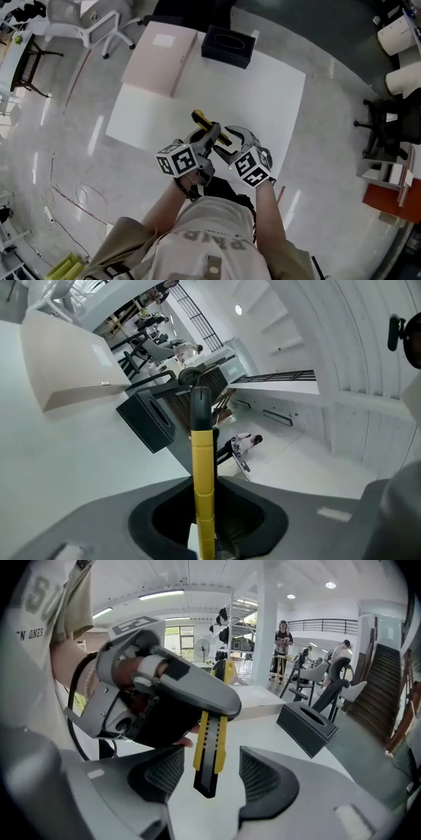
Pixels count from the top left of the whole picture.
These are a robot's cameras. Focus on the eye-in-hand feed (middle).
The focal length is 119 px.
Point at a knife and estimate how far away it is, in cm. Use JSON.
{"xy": [202, 481], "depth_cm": 7.5}
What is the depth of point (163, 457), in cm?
45.6
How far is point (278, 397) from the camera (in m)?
2.500
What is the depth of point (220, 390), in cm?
540.6
